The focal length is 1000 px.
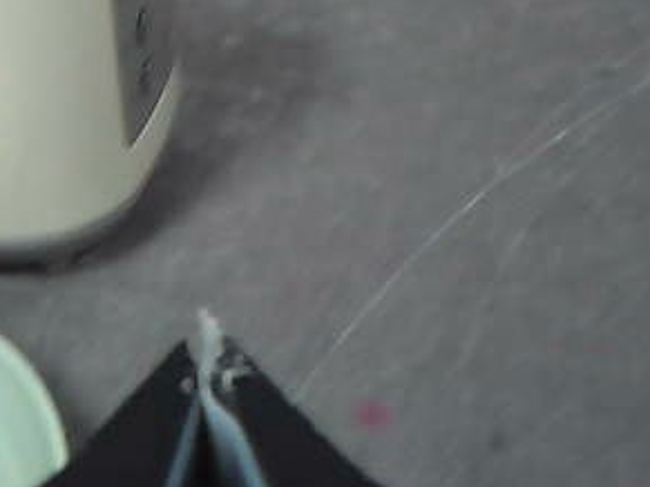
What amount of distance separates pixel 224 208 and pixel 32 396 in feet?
0.45

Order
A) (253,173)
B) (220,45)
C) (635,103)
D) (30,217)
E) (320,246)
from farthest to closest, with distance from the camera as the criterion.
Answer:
(220,45), (635,103), (253,173), (320,246), (30,217)

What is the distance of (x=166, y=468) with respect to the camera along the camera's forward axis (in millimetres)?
97

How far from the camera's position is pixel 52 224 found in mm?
349

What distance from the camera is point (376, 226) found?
0.40 metres

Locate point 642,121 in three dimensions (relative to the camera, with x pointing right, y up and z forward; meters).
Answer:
(0.141, 0.056, 0.471)

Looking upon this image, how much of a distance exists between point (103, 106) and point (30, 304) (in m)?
0.08

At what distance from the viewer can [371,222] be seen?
0.41m

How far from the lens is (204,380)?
0.383 feet

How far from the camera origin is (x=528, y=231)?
40.3 centimetres

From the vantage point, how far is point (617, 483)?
31.0 centimetres

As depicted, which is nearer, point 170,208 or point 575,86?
point 170,208

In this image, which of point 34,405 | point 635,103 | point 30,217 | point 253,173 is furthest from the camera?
point 635,103

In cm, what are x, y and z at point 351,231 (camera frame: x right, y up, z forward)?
(1.0, 0.5, 39.9)

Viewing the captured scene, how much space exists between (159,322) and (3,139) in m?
0.08

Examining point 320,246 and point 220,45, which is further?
point 220,45

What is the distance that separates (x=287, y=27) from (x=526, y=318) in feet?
0.80

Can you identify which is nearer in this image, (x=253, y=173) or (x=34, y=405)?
(x=34, y=405)

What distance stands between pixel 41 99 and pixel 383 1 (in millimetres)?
296

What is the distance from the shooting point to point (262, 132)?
45.5cm

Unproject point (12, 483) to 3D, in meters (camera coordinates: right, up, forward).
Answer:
(-0.091, -0.070, 0.290)

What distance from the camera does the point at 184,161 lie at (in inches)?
17.07

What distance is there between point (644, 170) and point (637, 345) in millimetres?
109
